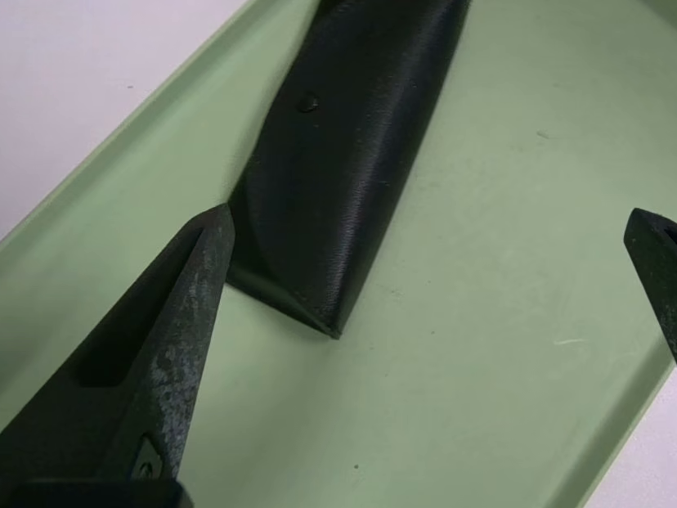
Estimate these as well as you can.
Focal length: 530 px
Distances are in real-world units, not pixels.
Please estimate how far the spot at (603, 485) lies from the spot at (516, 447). around 45 mm
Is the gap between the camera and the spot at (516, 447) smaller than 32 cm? yep
